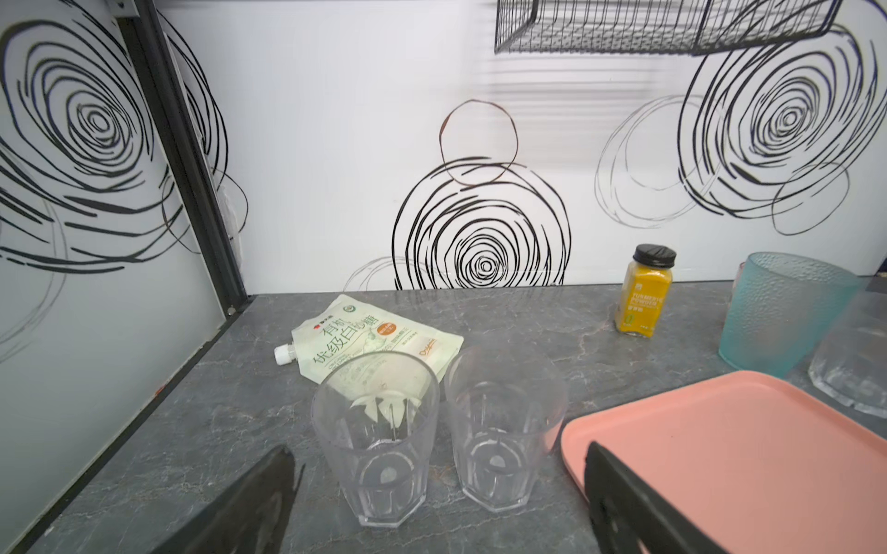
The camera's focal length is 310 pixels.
Mirror this picture across its vertical midline: is the tray at column 771, row 470 now left or right of centre?
(A) left
(B) right
Answer:
(A)
Which side of the image, right or left, is nearer to the bottle at column 648, row 278?
(A) right
(B) left
Answer:
(A)
